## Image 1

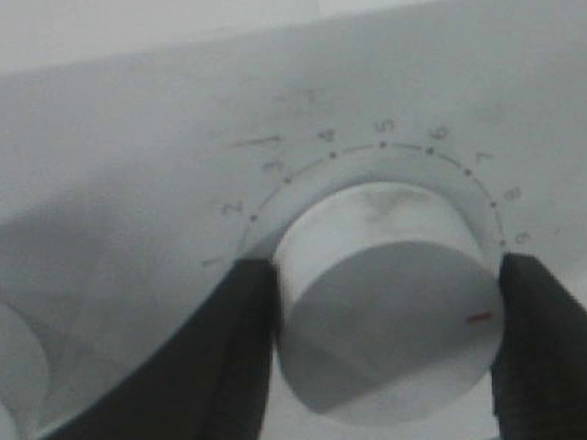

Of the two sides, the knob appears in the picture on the right.
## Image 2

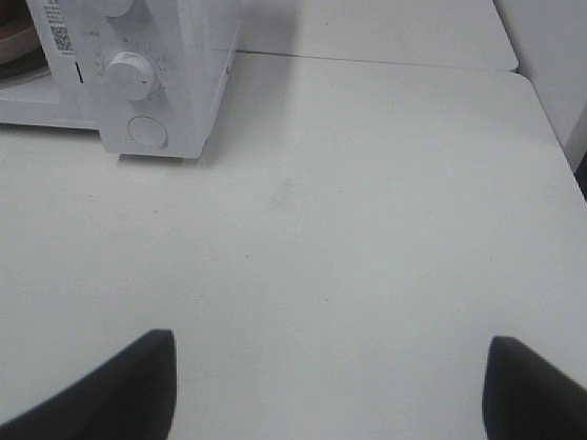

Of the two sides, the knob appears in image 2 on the left.
